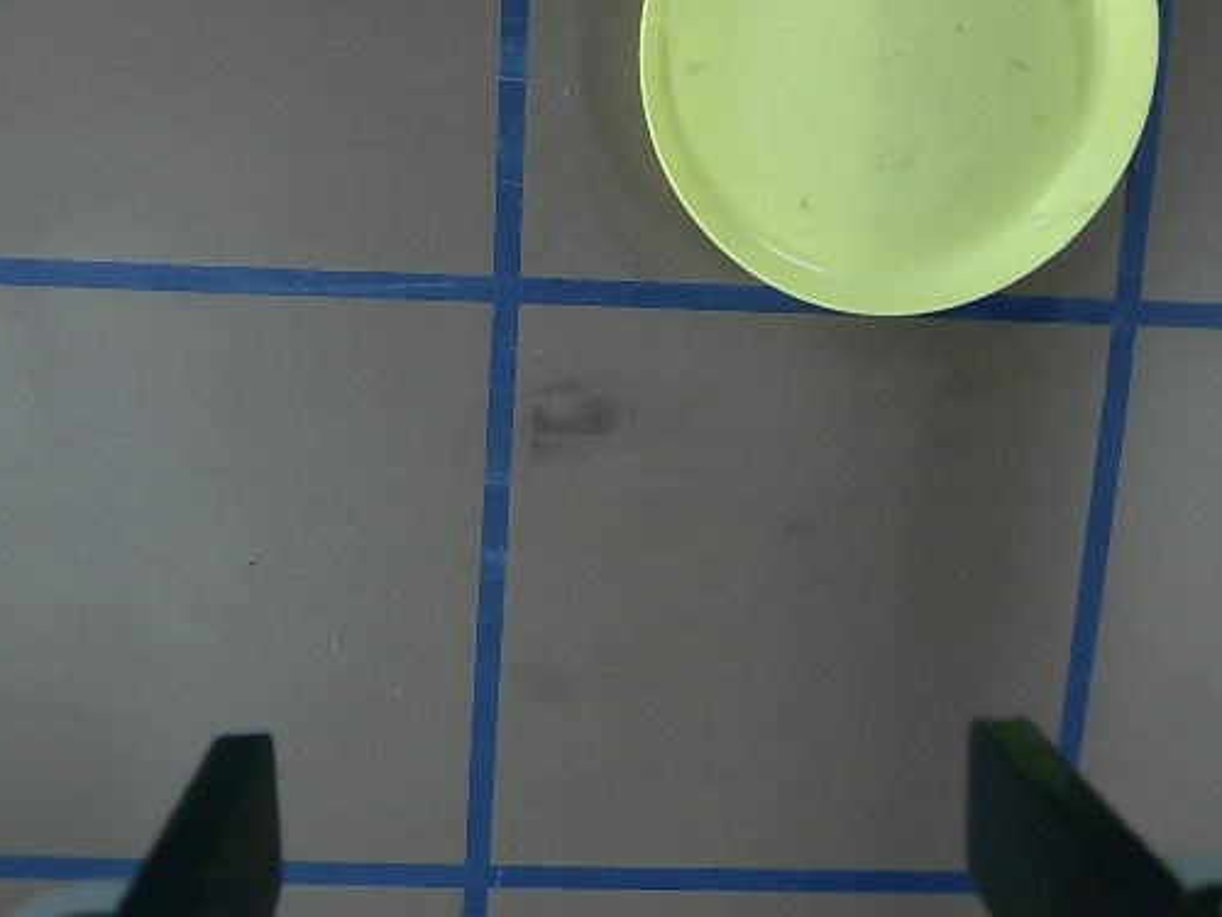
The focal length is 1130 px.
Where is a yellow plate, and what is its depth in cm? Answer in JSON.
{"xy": [900, 40], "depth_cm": 41.1}
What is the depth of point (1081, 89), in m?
0.413
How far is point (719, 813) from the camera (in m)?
0.457
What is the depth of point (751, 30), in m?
0.408
